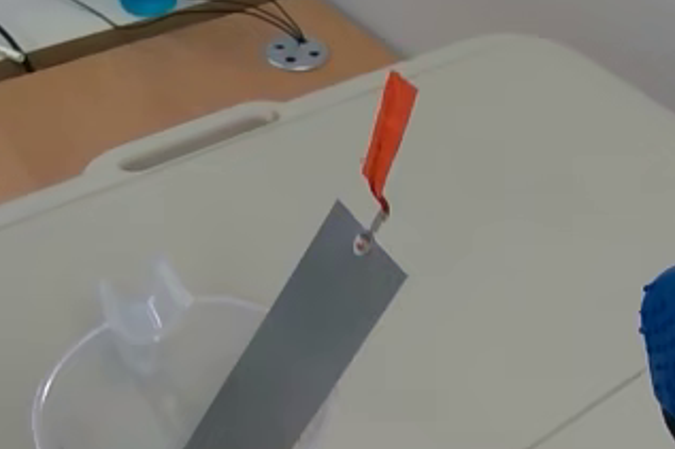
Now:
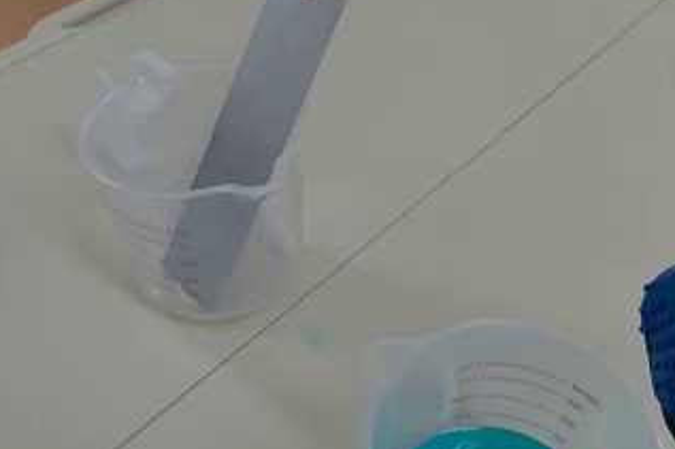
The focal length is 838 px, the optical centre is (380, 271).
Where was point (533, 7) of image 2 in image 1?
[665, 227]
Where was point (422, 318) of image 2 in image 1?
out of view
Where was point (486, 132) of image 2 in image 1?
[579, 395]
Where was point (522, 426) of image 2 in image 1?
out of view
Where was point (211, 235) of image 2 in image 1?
out of view
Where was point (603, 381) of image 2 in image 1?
out of view
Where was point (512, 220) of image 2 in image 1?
out of view
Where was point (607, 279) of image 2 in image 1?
out of view
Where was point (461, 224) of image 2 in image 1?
out of view
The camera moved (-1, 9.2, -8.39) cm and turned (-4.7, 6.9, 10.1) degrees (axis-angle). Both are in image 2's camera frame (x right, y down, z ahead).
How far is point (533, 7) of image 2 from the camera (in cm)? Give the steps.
Same point in image 1: (665, 227)
Lens distortion: small
With the camera's turn undone = (665, 227) rotated by (4.7, -6.9, -10.1) degrees = (541, 121)
Disparity in y = 121 - 7 = 114 px
Pixels from centre = 121 - 271 = -150 px
Depth = (focal length * move down - pixels from centre * move ahead) / disparity = (838 * 9.2 - (-150) * (-8.39)) / 114 = (7709.6 - 1258.5) / 114 = 6451.1 / 114 = 56.6 cm
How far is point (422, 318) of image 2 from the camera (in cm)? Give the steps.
Same point in image 1: out of view, so can't triangulate
Depth by eye: about 39.6 cm
